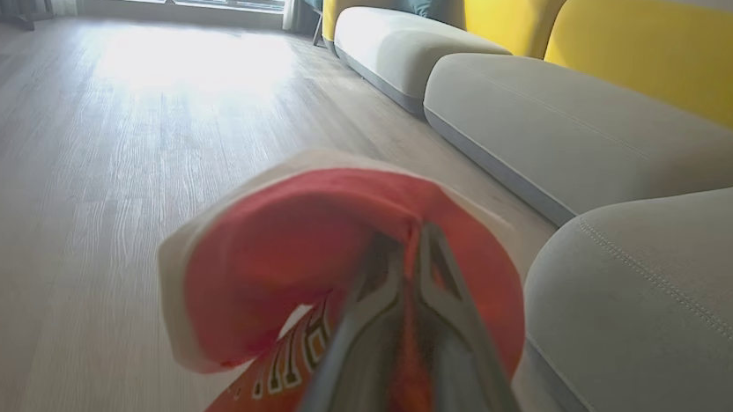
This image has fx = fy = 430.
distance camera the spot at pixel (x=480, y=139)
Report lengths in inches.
54.8
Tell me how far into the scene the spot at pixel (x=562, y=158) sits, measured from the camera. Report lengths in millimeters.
1081
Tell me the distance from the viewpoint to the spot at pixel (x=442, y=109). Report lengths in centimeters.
158.7
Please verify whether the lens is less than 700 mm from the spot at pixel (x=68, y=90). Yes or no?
No
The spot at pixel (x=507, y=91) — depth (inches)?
50.4
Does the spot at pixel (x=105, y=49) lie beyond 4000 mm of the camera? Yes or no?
No
